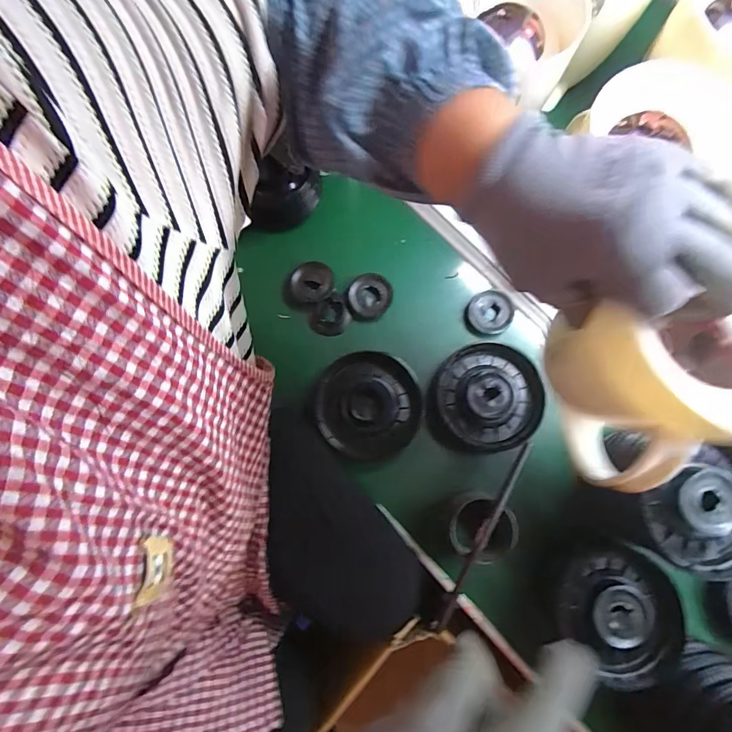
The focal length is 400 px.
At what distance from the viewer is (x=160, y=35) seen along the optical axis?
7.89 inches

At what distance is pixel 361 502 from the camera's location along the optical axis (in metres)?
0.52

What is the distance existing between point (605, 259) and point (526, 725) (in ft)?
0.78

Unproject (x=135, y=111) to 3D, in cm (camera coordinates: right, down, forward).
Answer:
(-11.3, -12.5, 19.6)

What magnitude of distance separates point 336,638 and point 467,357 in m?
0.38

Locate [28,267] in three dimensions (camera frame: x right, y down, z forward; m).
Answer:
(-0.144, -0.042, 0.171)

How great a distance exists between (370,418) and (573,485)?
26.3 centimetres

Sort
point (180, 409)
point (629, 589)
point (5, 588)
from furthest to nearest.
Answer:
1. point (629, 589)
2. point (180, 409)
3. point (5, 588)

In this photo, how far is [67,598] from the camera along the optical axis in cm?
18.6

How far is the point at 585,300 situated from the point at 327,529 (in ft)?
1.32

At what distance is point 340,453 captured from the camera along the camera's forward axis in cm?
52.9

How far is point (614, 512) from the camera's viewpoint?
18.50 inches

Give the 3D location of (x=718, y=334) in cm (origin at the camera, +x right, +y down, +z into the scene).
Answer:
(22.9, -2.0, 26.0)

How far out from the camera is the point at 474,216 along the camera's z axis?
0.23 m

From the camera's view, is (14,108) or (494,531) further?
(494,531)

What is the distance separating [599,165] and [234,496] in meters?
0.32

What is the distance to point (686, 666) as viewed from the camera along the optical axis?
438 millimetres

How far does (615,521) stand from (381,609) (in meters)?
0.29

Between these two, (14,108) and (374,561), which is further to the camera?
(374,561)

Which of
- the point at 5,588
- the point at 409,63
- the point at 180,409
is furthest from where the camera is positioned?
the point at 180,409

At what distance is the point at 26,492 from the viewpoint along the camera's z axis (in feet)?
0.56

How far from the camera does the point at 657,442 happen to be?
0.853 ft

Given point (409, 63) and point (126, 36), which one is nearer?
point (126, 36)
